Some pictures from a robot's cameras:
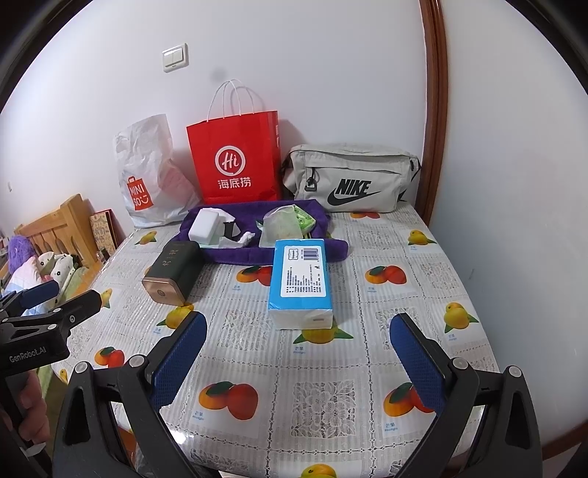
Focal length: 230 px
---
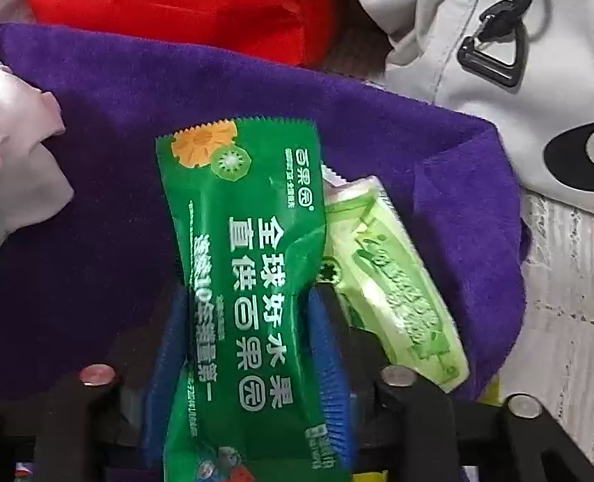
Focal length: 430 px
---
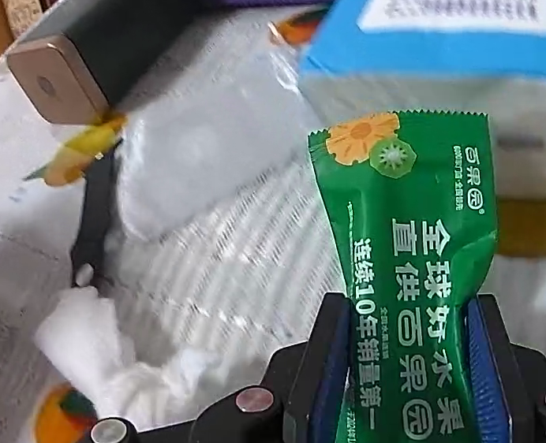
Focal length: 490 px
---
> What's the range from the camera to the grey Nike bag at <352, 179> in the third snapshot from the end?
Roughly 55.1 centimeters.
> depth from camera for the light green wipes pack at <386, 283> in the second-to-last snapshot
Somewhere near 12.6 centimeters.
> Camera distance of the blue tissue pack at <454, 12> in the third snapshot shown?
The camera is 13.5 centimeters from the blue tissue pack at <454, 12> in the third snapshot shown.
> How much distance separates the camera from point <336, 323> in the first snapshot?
Close to 33.8 centimeters.
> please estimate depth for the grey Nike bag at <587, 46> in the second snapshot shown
14.3 centimeters from the camera.
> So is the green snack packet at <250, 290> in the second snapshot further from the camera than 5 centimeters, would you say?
yes
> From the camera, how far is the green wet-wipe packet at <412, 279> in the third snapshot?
Roughly 11.6 centimeters from the viewpoint.
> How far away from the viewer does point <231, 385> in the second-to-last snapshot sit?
10.8 centimeters or so.
